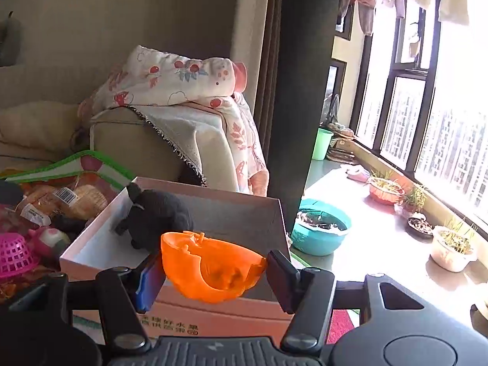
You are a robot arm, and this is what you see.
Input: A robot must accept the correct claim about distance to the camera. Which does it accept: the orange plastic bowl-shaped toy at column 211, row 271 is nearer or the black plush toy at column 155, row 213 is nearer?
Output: the orange plastic bowl-shaped toy is nearer
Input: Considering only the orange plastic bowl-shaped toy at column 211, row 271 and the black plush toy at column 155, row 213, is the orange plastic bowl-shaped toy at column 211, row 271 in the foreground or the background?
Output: the foreground
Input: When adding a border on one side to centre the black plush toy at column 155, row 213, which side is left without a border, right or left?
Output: right
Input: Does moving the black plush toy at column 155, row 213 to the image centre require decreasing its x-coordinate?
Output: no
